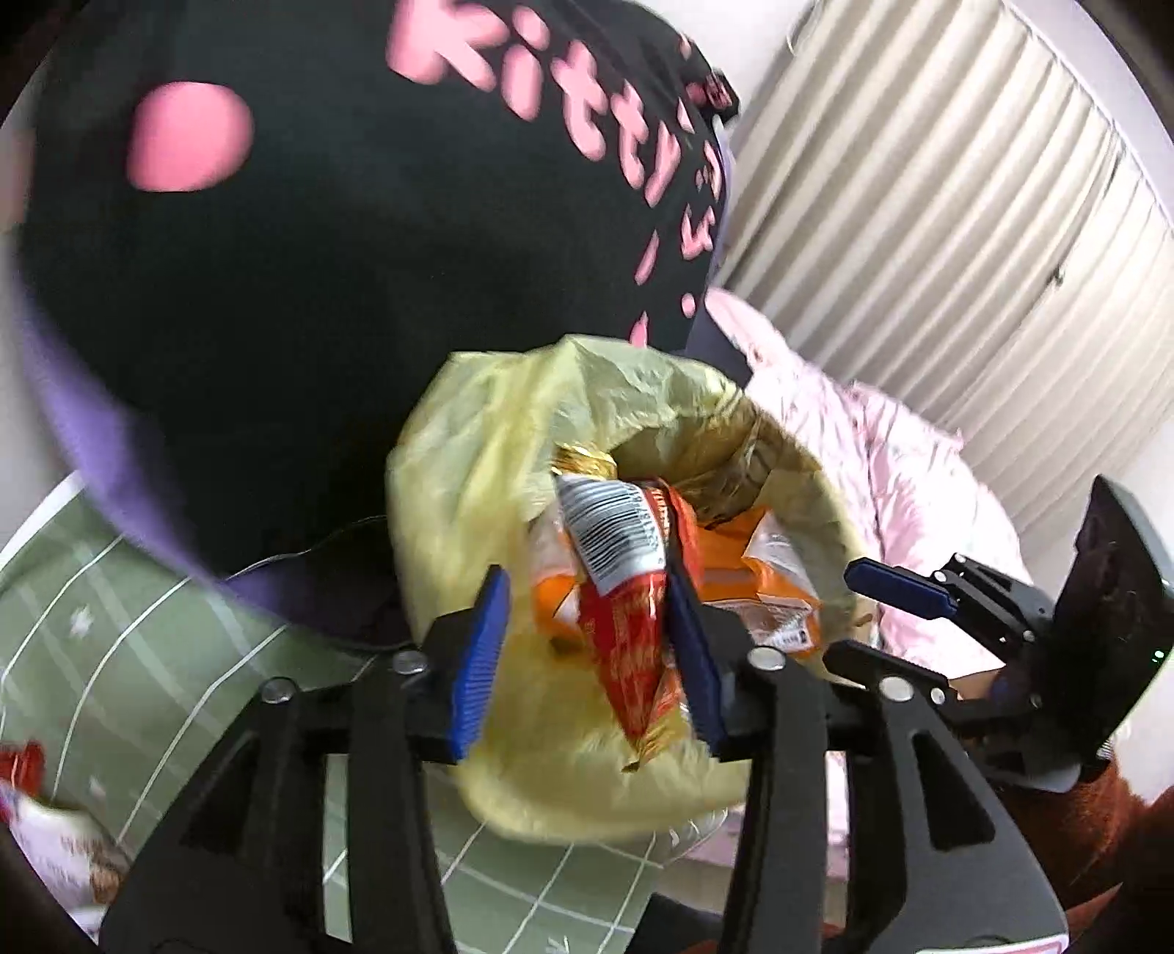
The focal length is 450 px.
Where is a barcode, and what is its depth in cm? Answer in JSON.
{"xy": [609, 521], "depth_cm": 11.8}
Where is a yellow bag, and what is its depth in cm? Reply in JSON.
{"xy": [470, 481], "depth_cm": 16.0}
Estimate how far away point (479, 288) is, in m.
0.181
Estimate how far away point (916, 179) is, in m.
1.099
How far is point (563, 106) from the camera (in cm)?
17.6
